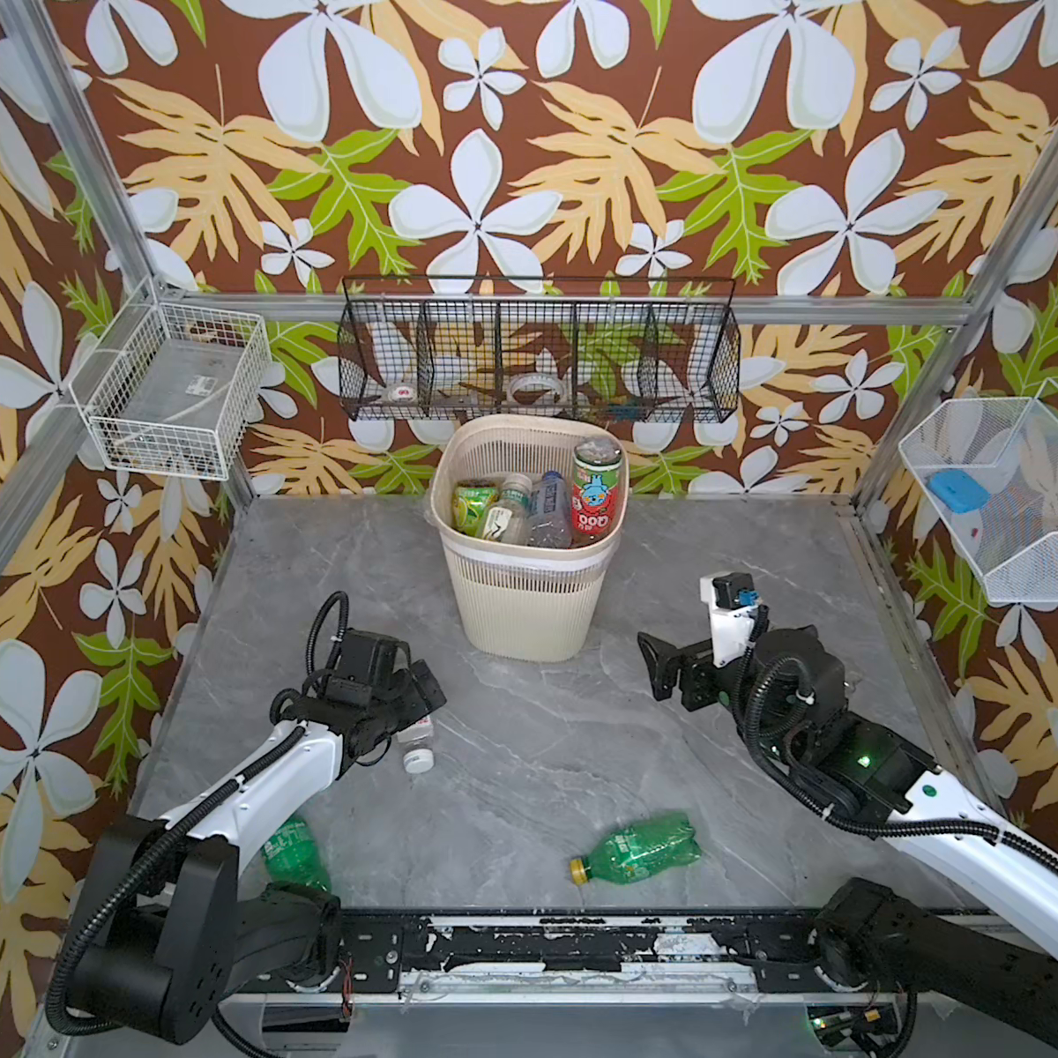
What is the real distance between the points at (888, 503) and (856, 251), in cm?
49.3
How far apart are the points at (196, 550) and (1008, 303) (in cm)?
129.2
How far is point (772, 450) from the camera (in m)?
1.181
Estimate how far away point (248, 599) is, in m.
1.085
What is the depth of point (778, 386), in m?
1.074
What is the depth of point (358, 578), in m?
1.115
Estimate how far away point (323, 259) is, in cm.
90.7
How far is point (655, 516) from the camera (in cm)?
120.8
